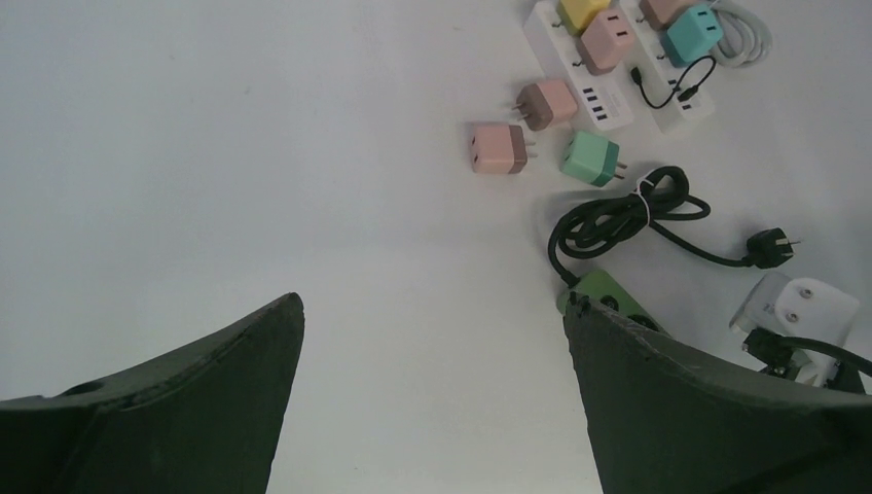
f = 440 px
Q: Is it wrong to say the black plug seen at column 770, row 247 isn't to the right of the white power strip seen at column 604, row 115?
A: yes
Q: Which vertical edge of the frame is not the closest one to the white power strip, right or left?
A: left
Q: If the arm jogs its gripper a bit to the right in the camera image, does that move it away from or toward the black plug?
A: toward
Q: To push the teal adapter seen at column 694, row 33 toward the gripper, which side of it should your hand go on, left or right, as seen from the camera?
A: right
